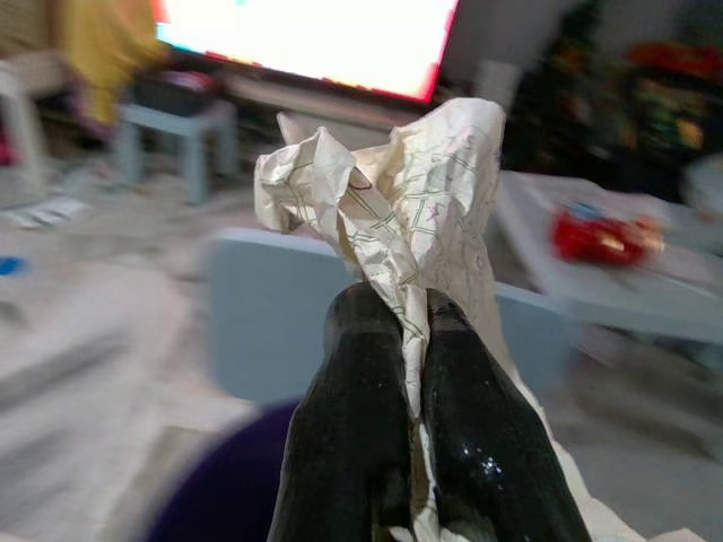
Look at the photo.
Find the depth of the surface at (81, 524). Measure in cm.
about 79.2 centimeters
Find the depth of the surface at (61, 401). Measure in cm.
about 92.3 centimeters
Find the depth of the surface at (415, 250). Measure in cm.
about 9.1 centimeters
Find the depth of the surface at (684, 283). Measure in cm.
about 89.5 centimeters
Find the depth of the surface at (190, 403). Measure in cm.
about 97.3 centimeters
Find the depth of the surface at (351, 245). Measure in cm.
about 8.9 centimeters
